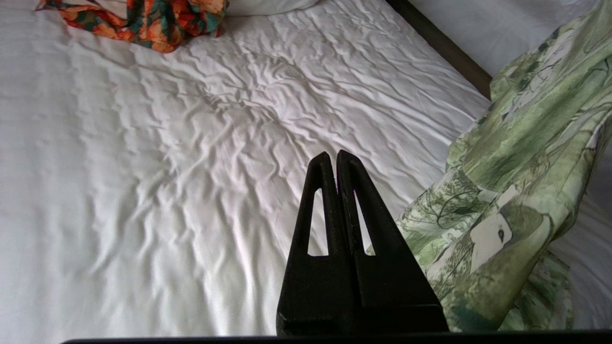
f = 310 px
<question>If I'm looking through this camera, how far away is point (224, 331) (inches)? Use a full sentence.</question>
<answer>Point (224, 331) is at a depth of 16.6 inches.</answer>
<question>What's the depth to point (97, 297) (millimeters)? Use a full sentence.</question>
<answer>Point (97, 297) has a depth from the camera of 421 millimeters.</answer>
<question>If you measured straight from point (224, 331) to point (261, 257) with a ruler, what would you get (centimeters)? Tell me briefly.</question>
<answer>Straight-line distance, point (224, 331) to point (261, 257): 11.7 centimeters.</answer>
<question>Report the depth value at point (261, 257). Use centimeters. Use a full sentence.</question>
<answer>The z-distance from the camera to point (261, 257) is 48.8 centimeters.</answer>
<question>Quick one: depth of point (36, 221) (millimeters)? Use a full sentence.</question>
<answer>Point (36, 221) appears at a camera distance of 467 millimeters.</answer>
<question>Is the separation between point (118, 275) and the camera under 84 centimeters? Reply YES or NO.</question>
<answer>YES.</answer>
